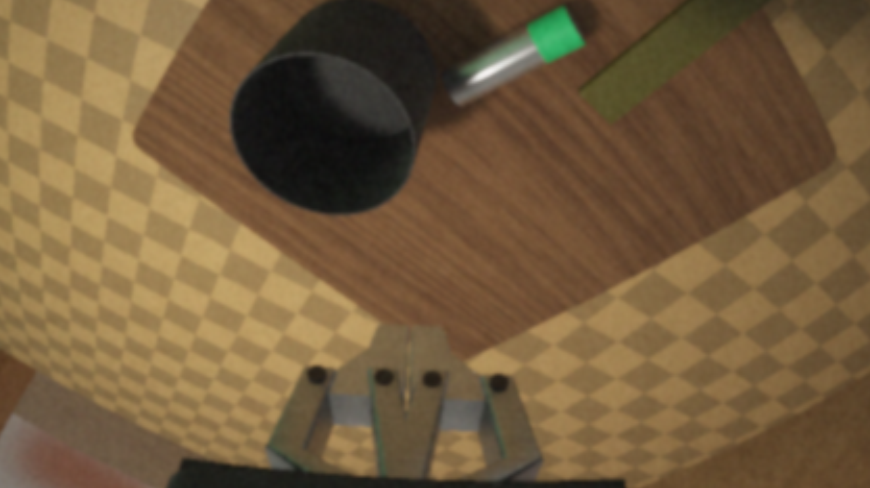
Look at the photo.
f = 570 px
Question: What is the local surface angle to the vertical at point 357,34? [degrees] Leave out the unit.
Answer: 0

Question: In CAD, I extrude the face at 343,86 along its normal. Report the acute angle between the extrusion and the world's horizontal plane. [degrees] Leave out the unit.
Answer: 90

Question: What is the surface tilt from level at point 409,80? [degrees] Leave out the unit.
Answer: 90

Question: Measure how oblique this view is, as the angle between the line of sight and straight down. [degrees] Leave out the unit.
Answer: 44

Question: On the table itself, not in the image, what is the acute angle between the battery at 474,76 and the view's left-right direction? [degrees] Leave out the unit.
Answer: 35

